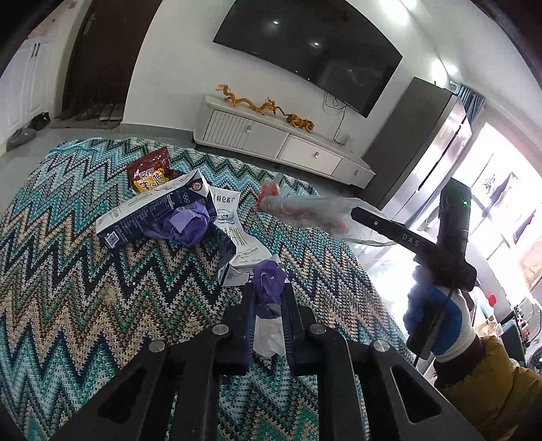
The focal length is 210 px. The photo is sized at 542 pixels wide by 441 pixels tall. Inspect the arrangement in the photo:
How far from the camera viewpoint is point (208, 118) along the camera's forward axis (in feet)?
3.682

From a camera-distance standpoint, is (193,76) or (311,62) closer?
(193,76)

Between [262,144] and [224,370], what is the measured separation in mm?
1520

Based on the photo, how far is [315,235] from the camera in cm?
36.5

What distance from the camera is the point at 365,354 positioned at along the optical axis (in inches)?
2.47

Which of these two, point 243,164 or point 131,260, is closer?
point 131,260

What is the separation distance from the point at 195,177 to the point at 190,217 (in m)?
0.051

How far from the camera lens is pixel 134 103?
3.486 ft

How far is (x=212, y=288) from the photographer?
209mm

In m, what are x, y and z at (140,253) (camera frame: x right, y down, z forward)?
(-0.136, 0.019, 0.193)

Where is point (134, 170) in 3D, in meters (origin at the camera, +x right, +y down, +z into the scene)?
(-0.182, -0.091, 0.235)

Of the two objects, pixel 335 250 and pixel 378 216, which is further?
pixel 335 250

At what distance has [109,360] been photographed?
109mm

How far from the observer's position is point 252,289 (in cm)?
11.5

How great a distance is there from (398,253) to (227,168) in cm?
194.5

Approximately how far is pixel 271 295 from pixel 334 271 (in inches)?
8.85

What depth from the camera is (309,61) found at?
1165 millimetres
